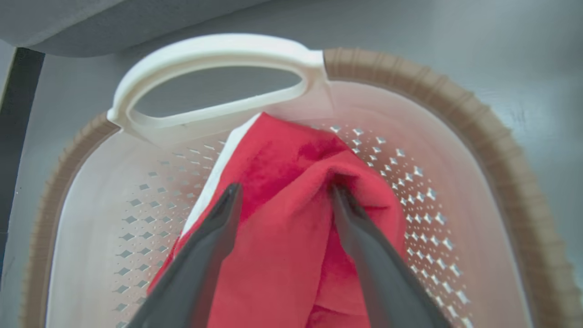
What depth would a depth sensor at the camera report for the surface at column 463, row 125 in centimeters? 7.9
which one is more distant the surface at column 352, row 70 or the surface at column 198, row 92 surface at column 198, row 92
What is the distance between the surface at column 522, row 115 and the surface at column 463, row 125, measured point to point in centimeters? 20.8
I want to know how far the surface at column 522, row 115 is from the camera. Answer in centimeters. 20.5
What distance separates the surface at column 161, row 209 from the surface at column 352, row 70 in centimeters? 18.0
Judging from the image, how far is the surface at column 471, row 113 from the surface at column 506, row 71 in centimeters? 22.2
